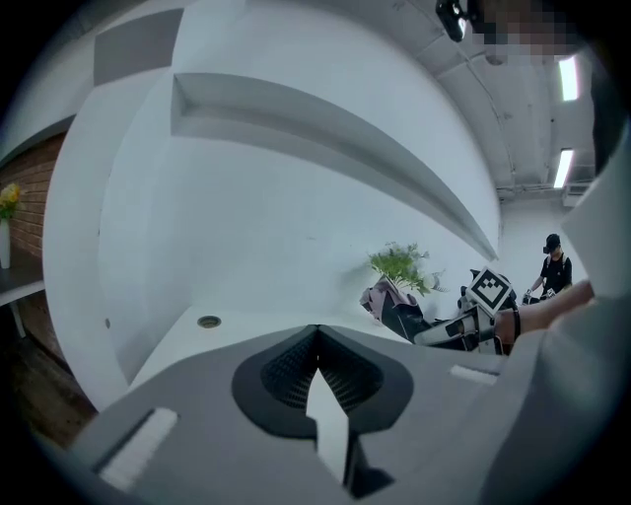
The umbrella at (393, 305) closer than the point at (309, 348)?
No
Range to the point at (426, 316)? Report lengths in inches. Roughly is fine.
About 36 inches
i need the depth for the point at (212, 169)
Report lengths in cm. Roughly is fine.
About 38 centimetres
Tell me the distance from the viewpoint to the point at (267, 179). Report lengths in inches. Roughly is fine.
About 18 inches
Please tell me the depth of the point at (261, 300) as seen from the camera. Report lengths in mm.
About 478 millimetres
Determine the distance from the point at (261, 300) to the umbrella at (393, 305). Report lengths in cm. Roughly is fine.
About 40 centimetres
